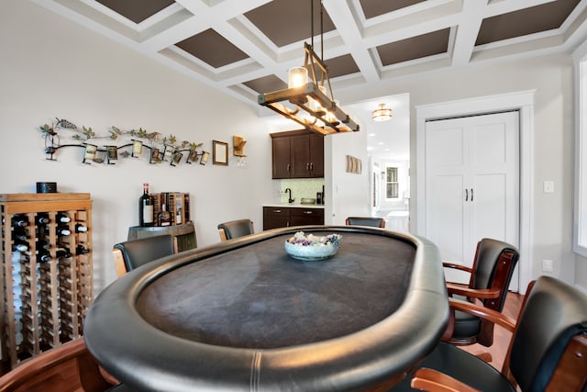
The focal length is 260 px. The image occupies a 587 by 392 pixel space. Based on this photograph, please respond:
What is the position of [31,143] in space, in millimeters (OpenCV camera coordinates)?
(-2073, -414, 2061)

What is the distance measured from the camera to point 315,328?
701 millimetres

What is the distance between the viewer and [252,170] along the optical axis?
450cm

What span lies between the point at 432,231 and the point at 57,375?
3.70 metres

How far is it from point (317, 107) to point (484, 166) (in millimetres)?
2331

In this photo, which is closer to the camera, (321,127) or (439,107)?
(321,127)

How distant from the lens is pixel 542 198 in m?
2.78

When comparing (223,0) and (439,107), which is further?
(439,107)

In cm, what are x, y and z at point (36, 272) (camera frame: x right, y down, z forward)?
(-181, 53, 183)

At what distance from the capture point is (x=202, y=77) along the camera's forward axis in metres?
3.40

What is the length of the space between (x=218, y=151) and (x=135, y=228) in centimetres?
157

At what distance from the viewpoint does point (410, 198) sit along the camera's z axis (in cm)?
338

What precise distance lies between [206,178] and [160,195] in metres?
0.80

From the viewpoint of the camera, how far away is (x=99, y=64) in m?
2.49

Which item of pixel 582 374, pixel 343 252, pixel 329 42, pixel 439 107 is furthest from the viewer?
pixel 439 107

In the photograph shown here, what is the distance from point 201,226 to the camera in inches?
139

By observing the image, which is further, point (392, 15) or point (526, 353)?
point (392, 15)

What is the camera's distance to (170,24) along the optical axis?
239 centimetres

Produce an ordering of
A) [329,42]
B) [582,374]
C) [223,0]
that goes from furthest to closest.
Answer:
[329,42]
[223,0]
[582,374]

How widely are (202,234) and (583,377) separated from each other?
3.53m

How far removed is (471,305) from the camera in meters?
1.13

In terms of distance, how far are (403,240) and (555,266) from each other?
7.11 feet

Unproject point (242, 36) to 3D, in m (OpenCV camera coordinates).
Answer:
(-0.49, -1.52, 2.48)
